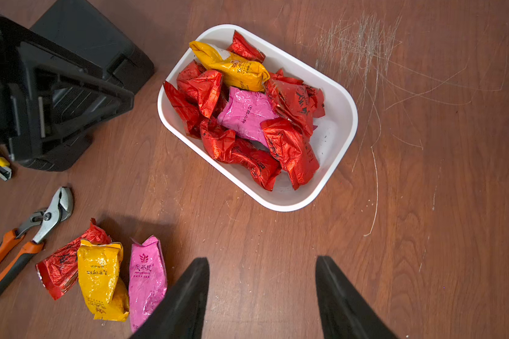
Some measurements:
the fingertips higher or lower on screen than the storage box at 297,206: lower
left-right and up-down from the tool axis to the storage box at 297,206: 0.035 m right / 0.062 m down
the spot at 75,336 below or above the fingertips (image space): below
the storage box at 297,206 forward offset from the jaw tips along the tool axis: 0.116 m
